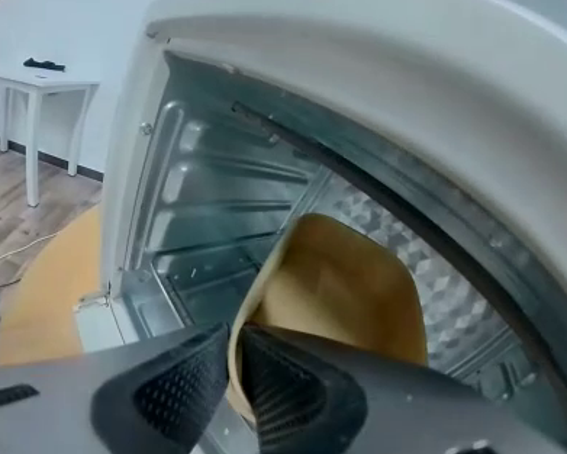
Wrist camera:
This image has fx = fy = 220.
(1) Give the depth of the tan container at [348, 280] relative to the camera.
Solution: 7.6 inches
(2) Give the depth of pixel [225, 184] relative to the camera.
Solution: 6.7 inches
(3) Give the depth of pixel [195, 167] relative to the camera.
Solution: 5.4 inches
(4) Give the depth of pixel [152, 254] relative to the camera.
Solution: 6.5 inches
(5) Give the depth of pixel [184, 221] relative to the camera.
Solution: 6.5 inches
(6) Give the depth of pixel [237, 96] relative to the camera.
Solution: 4.8 inches
